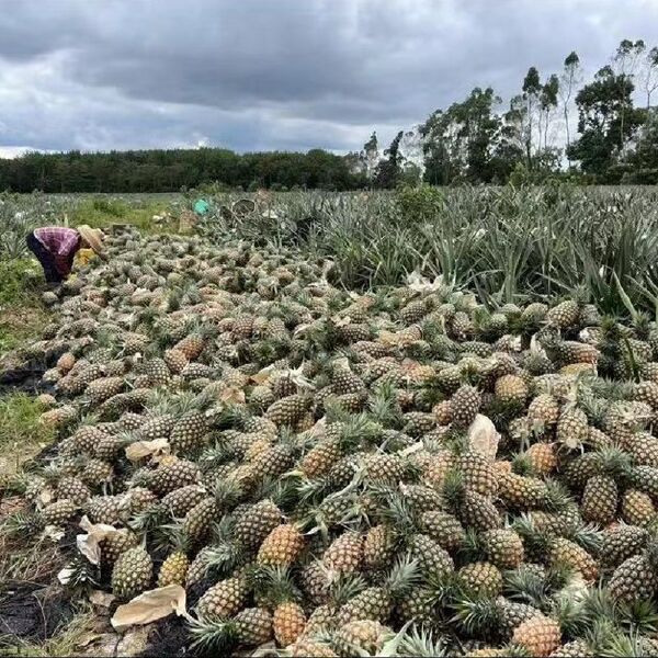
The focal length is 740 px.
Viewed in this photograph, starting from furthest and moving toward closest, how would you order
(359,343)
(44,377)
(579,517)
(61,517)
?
(44,377)
(359,343)
(61,517)
(579,517)

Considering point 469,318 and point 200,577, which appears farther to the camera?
point 469,318

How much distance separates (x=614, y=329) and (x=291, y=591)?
6.89 ft

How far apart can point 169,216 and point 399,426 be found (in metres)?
9.74

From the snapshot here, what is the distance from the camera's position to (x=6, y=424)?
3830 millimetres

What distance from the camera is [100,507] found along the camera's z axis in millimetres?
2592

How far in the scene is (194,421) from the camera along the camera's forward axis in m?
2.92

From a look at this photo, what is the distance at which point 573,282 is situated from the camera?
4254 mm

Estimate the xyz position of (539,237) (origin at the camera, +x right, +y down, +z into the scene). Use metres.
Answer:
(1.30, -0.57, 4.58)

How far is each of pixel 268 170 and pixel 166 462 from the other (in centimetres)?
2541

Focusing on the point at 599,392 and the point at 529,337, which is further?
the point at 529,337

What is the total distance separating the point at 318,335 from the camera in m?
3.66

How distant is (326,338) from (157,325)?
1.27 metres

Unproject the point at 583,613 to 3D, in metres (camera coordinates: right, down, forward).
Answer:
(0.64, 0.71, 1.86)

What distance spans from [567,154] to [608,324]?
44.6 meters

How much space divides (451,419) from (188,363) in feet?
5.62

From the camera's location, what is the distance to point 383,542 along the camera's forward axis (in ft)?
6.66

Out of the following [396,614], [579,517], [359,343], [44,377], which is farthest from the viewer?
[44,377]

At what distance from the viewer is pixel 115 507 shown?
8.44 ft

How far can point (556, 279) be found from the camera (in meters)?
4.40

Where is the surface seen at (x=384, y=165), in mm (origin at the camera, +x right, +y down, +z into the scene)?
(1265, -3744, 16938)

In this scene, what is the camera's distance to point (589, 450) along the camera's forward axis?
2561mm

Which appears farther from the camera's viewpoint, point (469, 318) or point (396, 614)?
point (469, 318)
